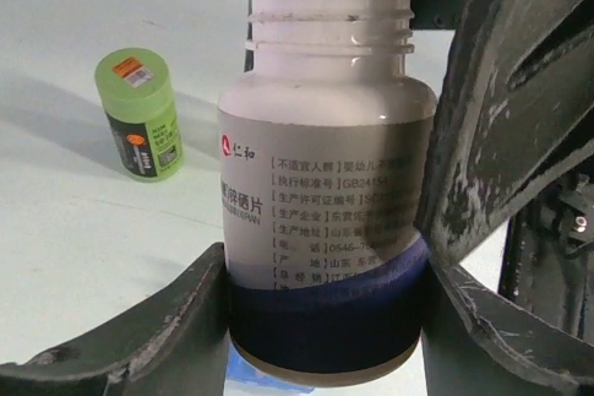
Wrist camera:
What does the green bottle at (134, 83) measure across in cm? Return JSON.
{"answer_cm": 4.5}
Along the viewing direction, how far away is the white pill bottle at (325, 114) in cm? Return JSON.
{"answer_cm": 10.0}
